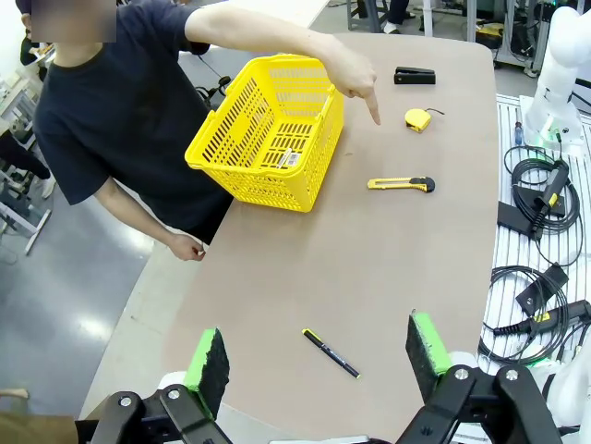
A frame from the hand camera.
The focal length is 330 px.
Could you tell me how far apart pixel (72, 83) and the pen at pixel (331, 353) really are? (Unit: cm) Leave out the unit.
71.7
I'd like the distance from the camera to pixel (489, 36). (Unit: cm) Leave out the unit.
193.2
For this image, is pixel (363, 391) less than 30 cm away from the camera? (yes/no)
no
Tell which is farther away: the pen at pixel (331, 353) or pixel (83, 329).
pixel (83, 329)
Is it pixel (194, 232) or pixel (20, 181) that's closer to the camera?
pixel (194, 232)
